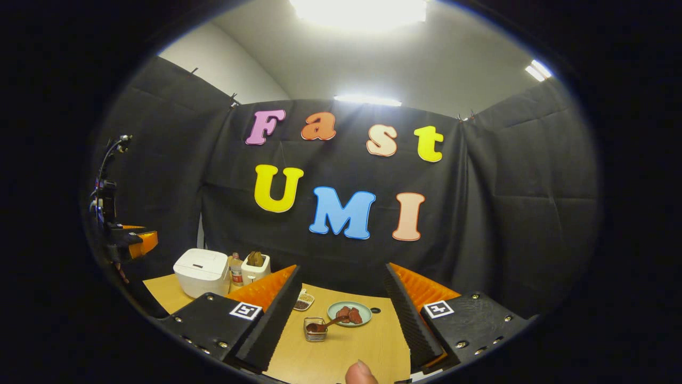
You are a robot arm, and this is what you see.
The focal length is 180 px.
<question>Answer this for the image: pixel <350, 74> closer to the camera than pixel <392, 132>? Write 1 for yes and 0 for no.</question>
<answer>0</answer>
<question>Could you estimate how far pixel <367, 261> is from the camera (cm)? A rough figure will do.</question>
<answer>~89 cm</answer>
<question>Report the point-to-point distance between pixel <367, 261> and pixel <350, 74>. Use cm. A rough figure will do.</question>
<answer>~289 cm</answer>
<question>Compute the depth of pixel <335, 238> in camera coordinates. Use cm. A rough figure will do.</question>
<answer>~93 cm</answer>
